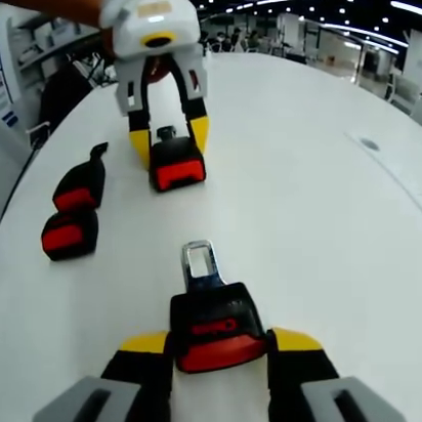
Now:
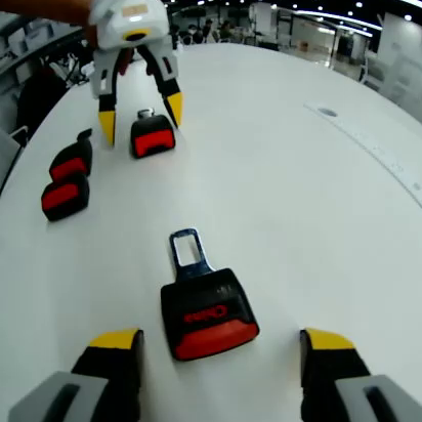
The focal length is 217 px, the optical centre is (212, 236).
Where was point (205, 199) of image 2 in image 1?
[234, 261]
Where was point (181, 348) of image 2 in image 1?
moved
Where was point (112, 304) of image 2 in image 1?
hidden
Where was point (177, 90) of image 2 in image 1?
[203, 113]
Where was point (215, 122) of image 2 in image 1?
[248, 150]
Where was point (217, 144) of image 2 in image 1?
[250, 182]
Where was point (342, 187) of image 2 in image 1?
[386, 247]
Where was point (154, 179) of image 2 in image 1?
[173, 225]
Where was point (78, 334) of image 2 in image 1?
hidden
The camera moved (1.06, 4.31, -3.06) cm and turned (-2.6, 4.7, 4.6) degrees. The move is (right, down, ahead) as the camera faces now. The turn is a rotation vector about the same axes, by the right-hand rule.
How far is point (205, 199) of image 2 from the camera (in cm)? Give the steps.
In image 1: (234, 261)
Lens distortion: small
Without the rotation = (234, 261) rotated by (2.6, -4.7, -4.6) degrees = (218, 250)
Shift in y = 250 - 199 = 51 px
Pixels from centre = 250 - 236 = 14 px
Depth = (focal length * move down - pixels from centre * move ahead) / shift = (217 * 4.31 - 14 * (-3.06)) / 51 = (935.27 - (-42.84)) / 51 = 978.11 / 51 = 19.2 cm
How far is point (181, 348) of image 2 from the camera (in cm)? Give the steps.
In image 1: it moved, so can't triangulate
Depth ≈ 9.9 cm
